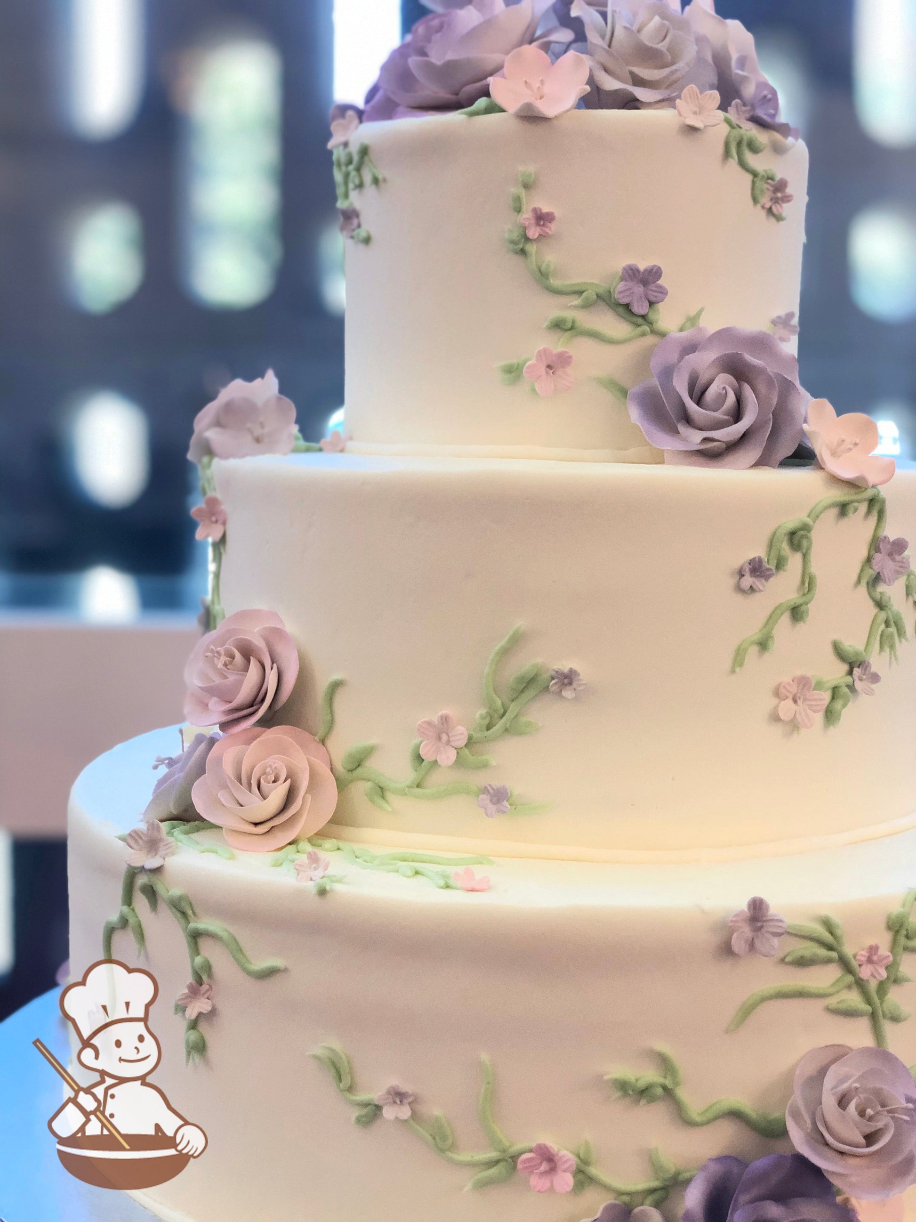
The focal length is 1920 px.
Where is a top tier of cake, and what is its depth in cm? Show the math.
Location: (507, 294)
Edges: (349, 348), (804, 173)
Size in pixels = √((804 - 349)² + (348 - 173)²) = 487 px
True size ≈ 16.3 cm
Distance from the camera = focal length · true size / size in pixels = 1920 · 16.3 / 487 = 64.3 cm
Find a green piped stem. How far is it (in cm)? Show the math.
Location: (500, 1144)
Edges: (313, 1056), (664, 1195)
Size in pixels = √((664 - 313)² + (1195 - 1056)²) = 378 px
True size ≈ 11.3 cm
Distance from the camera = focal length · true size / size in pixels = 1920 · 11.3 / 378 = 57.4 cm
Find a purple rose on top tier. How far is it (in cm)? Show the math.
Location: (722, 400)
Edges: (629, 395), (805, 405)
Size in pixels = √((805 - 629)² + (405 - 395)²) = 176 px
True size ≈ 5.7 cm
Distance from the camera = focal length · true size / size in pixels = 1920 · 5.7 / 176 = 62.2 cm
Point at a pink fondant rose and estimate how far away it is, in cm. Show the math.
Location: (266, 787)
Edges: (194, 802), (333, 775)
Size in pixels = √((333 - 194)² + (802 - 775)²) = 142 px
True size ≈ 4.5 cm
Distance from the camera = focal length · true size / size in pixels = 1920 · 4.5 / 142 = 60.8 cm
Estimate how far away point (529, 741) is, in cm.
60.0
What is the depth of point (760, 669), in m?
0.605
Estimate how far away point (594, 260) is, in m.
0.633
